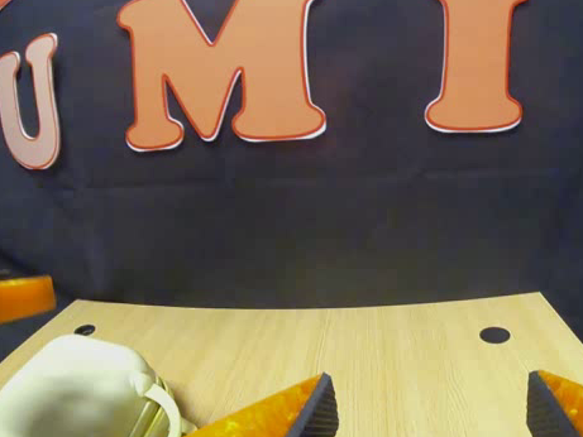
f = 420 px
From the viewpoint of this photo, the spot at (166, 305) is 0.891 m away.
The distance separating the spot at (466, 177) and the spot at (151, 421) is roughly 0.654 m.
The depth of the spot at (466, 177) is 0.652 m.
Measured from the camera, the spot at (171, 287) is 0.861 m away.
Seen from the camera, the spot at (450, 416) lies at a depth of 0.466 m.
